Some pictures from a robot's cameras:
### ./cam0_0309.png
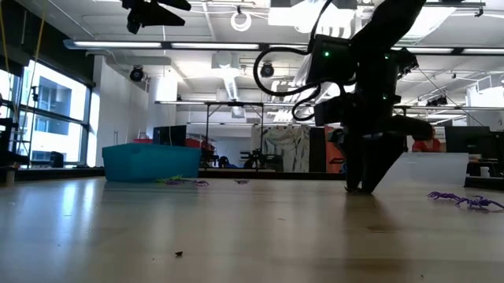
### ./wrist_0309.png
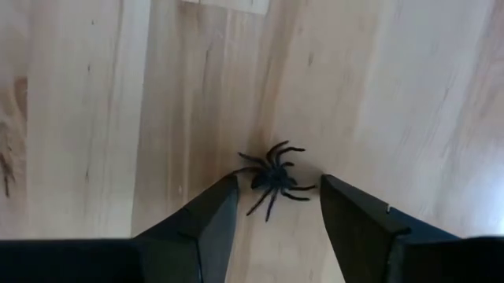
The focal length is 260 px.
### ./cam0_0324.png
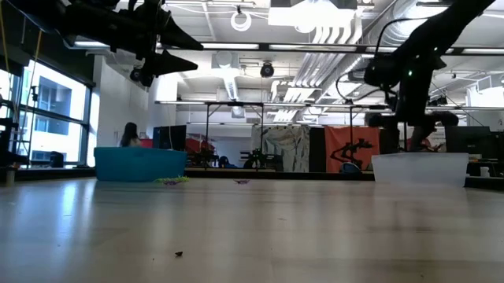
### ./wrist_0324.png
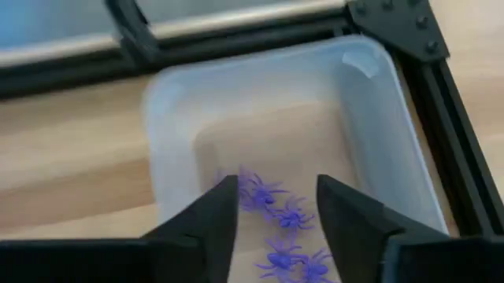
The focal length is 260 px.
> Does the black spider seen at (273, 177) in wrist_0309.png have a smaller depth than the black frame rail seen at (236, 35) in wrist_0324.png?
Yes.
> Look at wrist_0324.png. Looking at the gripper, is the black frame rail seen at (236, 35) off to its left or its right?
left
